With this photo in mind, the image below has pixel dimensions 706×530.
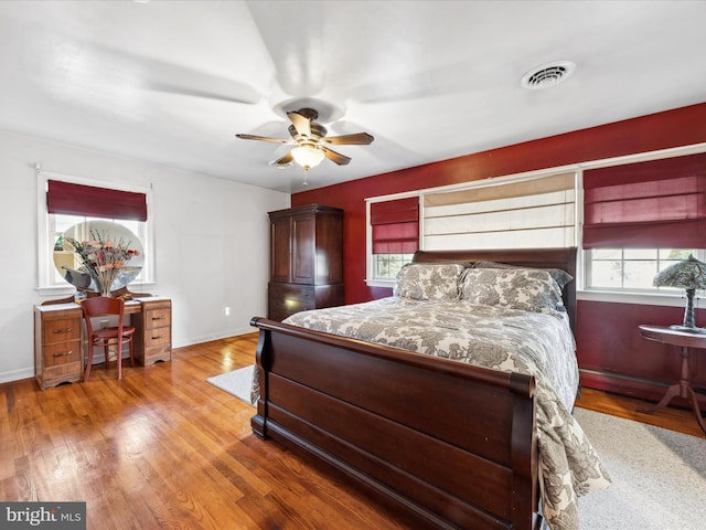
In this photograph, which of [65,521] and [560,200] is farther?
[560,200]

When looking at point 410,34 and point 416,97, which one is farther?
point 416,97

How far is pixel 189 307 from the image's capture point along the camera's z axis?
4465 mm

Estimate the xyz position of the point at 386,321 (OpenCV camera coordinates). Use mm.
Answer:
(207, 350, 1884)

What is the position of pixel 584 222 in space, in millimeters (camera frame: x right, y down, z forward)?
(2260, -415, 2990)

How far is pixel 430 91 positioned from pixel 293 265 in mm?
3335

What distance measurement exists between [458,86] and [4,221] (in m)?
4.42

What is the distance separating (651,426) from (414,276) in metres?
2.17

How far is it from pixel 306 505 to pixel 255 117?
2.83 m

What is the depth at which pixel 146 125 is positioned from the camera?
9.39 ft

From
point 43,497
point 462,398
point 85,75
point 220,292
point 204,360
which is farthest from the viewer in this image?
point 220,292

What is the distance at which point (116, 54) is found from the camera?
73.6 inches

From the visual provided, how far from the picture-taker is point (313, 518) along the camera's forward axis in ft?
4.85

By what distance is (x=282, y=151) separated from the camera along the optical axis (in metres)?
3.60

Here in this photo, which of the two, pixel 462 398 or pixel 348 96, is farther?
pixel 348 96

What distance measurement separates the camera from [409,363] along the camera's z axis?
1.40 metres

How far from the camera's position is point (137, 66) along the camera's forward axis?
199 centimetres

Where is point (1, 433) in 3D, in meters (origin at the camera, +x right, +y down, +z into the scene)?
(-2.49, 1.19, 2.17)

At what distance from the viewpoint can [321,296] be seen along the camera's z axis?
182 inches

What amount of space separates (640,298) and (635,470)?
1.60m

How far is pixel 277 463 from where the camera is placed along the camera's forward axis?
6.21ft

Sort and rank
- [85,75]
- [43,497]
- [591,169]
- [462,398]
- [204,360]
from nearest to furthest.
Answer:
[462,398], [43,497], [85,75], [591,169], [204,360]

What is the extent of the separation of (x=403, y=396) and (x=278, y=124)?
253cm
